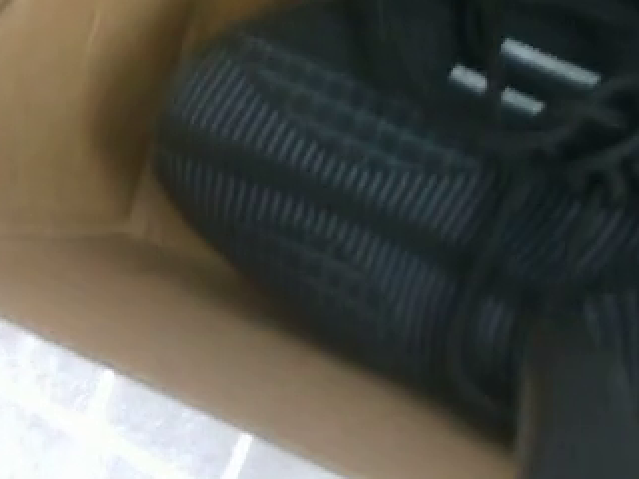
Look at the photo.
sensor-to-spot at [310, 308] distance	27.4 centimetres
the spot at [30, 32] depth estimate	28.0 centimetres
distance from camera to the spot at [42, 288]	26.8 centimetres
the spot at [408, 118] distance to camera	25.9 centimetres
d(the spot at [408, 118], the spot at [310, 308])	4.9 centimetres
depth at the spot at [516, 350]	24.2 centimetres
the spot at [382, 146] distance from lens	25.9 centimetres
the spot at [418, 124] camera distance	25.8 centimetres
